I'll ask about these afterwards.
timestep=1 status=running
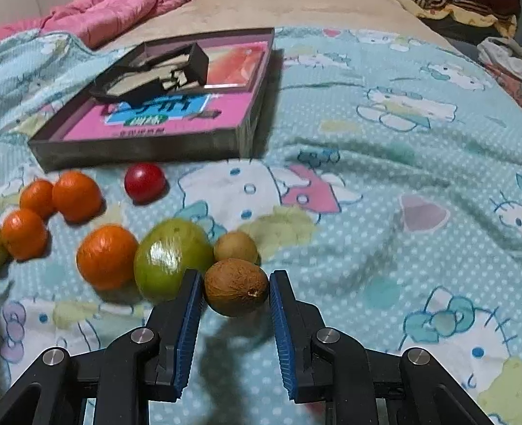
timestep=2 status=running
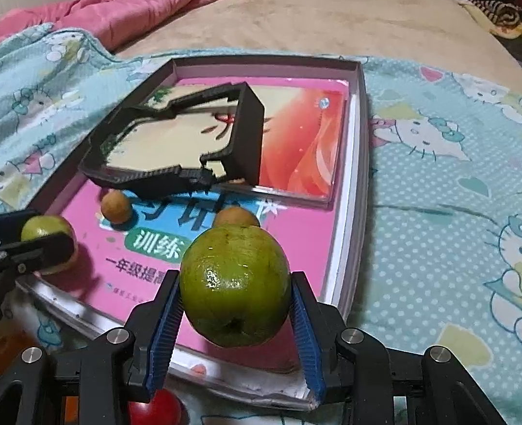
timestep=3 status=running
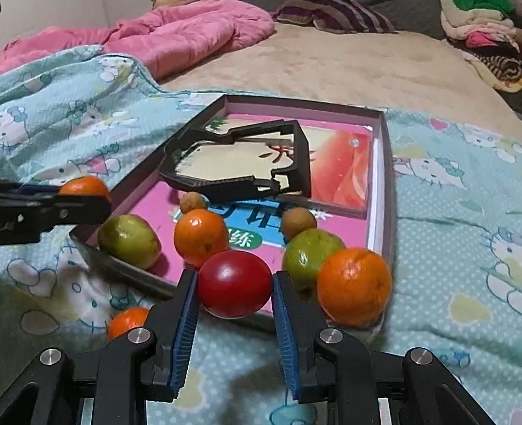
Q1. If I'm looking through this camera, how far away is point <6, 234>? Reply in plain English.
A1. Depth: 3.8 inches.

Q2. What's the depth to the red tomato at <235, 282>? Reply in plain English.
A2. Estimated at 4.3 inches.

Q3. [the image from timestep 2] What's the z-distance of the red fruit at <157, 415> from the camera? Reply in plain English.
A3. The red fruit at <157, 415> sits about 4.2 inches away.

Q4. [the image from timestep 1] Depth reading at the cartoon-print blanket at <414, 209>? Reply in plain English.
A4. Depth: 6.8 inches.

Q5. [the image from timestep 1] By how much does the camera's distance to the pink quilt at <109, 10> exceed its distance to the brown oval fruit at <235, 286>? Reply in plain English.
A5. Something like 20.7 inches.

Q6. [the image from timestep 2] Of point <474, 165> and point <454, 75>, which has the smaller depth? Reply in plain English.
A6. Closer: point <474, 165>

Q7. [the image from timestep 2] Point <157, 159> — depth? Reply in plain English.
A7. About 9.0 inches.

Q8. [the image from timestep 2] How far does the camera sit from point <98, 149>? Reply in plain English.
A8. I'd estimate 8.8 inches.

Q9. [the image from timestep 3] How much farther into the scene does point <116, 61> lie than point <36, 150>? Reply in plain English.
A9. My estimate is 5.5 inches.

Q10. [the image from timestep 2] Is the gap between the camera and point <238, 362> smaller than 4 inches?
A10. no

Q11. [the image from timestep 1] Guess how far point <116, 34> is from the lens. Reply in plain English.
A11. 25.6 inches.

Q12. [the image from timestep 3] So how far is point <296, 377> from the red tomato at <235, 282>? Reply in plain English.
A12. I get 1.9 inches.

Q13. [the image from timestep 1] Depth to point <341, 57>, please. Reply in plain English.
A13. The depth is 14.4 inches.

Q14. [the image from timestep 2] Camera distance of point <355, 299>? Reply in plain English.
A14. I'd say 6.0 inches.

